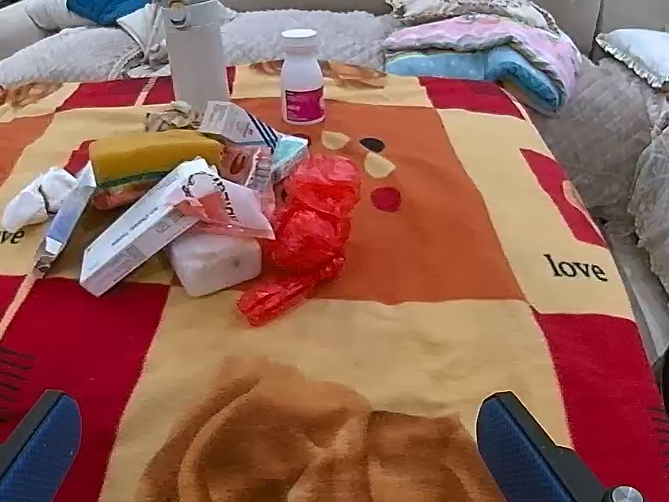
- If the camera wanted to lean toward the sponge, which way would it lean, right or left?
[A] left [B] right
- A
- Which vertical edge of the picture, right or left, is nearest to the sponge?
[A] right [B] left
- B
